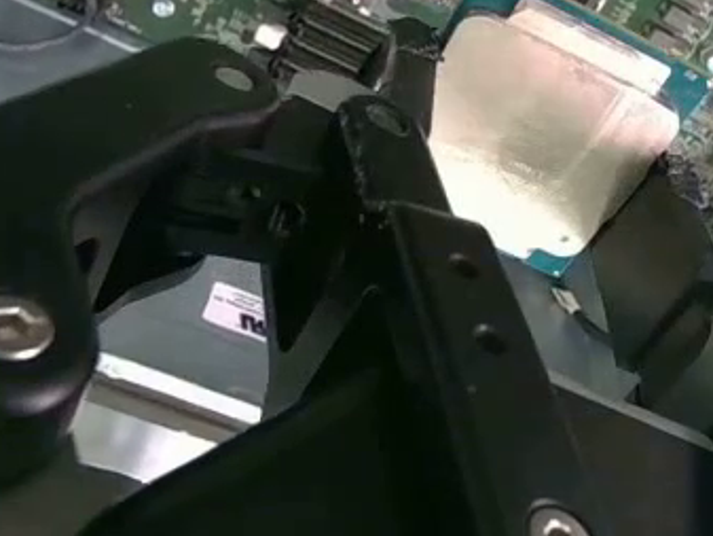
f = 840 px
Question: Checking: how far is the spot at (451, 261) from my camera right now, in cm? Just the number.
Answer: 8.5

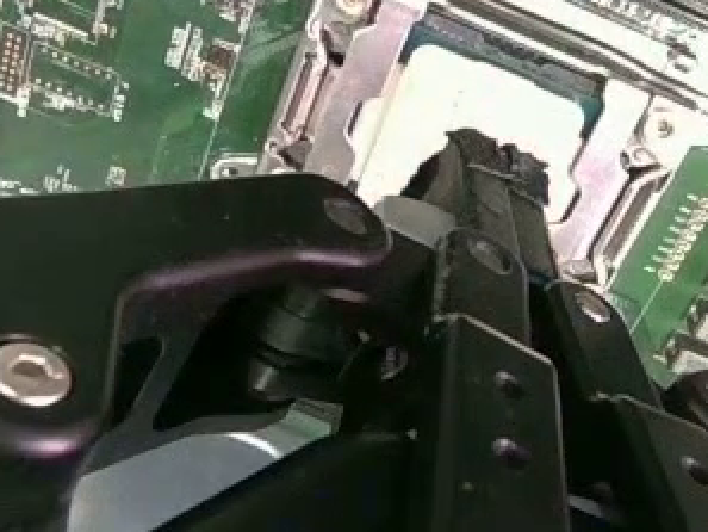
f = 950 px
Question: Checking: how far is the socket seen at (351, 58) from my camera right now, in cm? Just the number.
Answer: 19.4

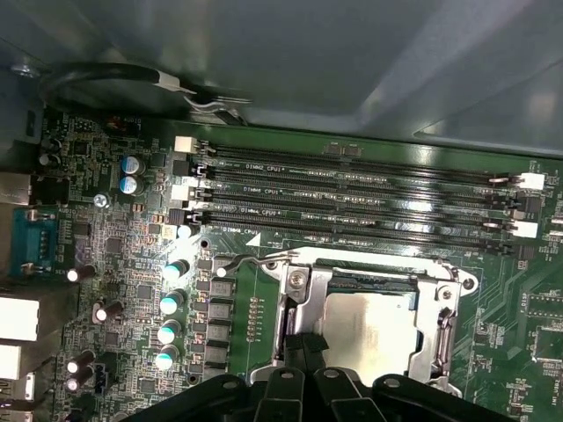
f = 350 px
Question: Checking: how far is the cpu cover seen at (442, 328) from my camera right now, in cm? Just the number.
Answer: 16.0

